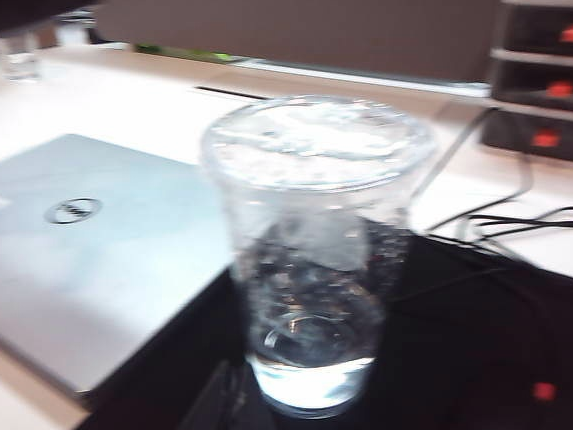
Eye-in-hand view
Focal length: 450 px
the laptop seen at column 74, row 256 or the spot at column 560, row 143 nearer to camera The laptop seen at column 74, row 256 is nearer the lens.
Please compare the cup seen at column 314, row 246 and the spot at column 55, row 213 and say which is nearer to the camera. I'd say the cup seen at column 314, row 246.
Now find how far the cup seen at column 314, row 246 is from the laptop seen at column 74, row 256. roughly 239 millimetres
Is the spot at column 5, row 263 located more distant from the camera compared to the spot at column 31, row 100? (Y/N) N
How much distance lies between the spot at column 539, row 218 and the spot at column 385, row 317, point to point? Estimated: 186 millimetres.
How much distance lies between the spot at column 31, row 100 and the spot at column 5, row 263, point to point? roughly 487 millimetres
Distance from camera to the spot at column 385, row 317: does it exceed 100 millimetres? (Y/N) Y
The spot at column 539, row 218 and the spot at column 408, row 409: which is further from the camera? The spot at column 539, row 218 is the farther one.
